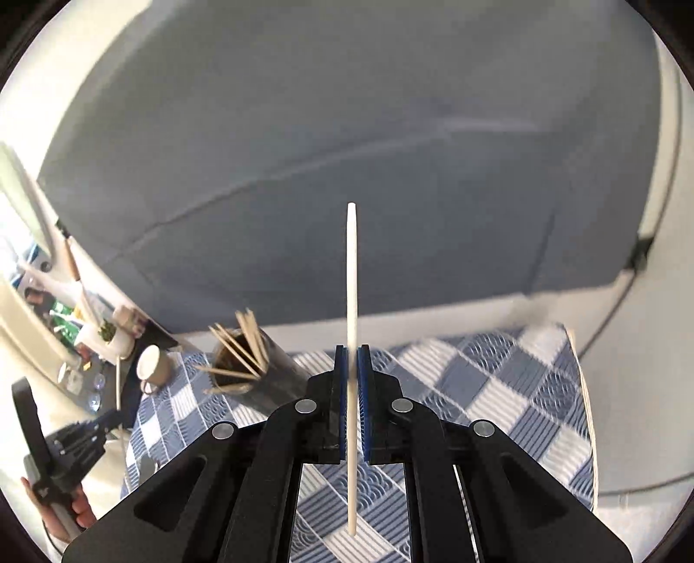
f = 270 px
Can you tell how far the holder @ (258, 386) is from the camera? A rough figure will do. 318 millimeters
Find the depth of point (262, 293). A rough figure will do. 476 millimeters
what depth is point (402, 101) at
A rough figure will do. 214 millimeters
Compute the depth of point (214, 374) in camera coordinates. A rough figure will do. 332 millimeters
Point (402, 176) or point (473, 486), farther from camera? point (402, 176)
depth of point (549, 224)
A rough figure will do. 294 millimeters
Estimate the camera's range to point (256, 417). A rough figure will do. 436 millimeters
